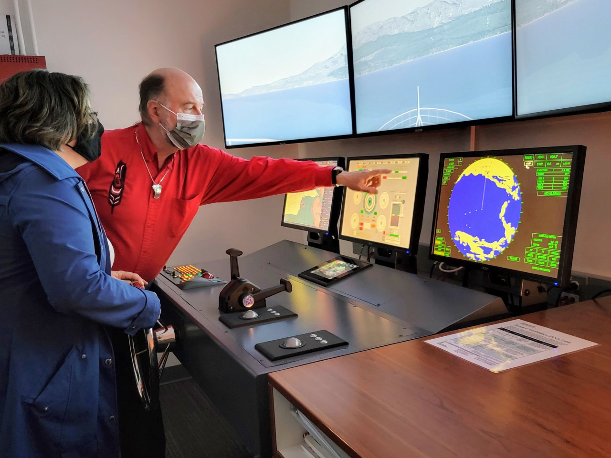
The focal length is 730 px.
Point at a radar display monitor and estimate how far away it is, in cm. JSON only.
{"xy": [509, 211], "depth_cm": 200.9}
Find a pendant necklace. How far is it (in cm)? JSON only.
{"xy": [154, 184], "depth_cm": 242.4}
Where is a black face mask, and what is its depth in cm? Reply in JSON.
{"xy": [89, 144], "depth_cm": 190.3}
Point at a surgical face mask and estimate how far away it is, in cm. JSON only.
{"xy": [185, 130], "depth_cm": 243.1}
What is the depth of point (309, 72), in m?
3.024
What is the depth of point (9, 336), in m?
1.766
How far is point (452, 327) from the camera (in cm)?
188.1
